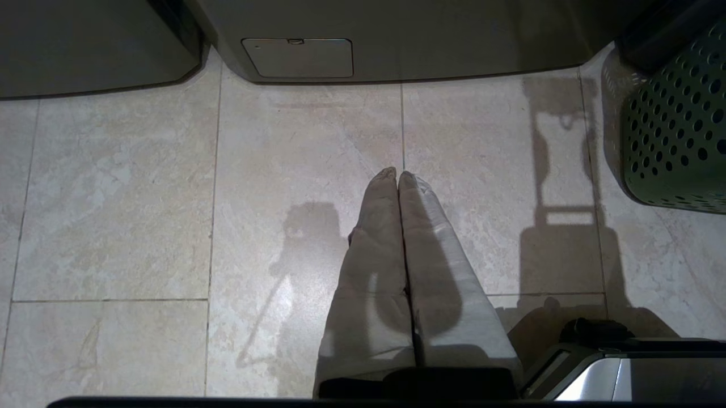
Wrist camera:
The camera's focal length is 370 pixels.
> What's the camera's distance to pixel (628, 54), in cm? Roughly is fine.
66 centimetres
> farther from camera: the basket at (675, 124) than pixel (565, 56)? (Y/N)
N
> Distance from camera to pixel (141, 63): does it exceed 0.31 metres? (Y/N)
Y
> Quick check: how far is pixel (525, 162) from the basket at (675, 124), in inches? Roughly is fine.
8 inches
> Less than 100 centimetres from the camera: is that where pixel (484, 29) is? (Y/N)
Y
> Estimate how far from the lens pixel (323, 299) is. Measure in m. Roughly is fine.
0.62 metres
